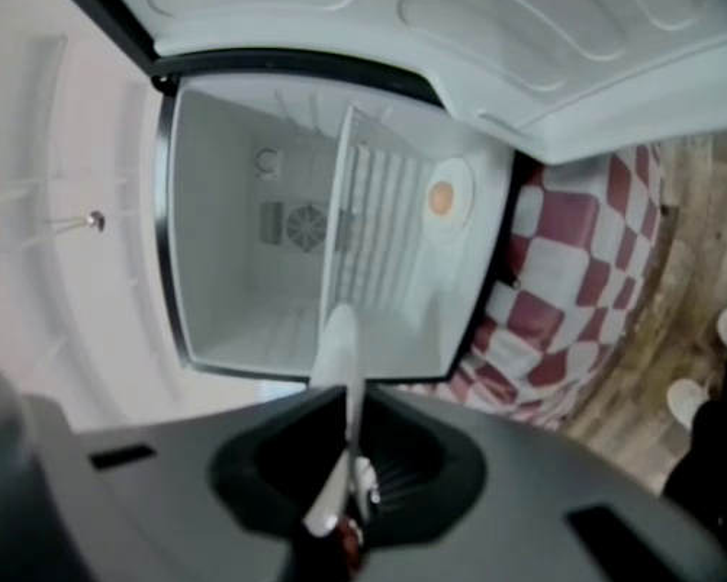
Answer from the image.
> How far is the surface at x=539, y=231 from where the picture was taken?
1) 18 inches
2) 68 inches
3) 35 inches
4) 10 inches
4) 10 inches
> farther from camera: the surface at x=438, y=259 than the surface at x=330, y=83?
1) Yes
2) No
1) Yes
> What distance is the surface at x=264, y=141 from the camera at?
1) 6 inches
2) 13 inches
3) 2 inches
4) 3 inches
2) 13 inches
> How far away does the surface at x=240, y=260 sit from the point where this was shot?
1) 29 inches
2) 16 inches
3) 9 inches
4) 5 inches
2) 16 inches
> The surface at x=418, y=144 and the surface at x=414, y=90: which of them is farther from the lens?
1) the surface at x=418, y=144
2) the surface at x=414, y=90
1) the surface at x=418, y=144
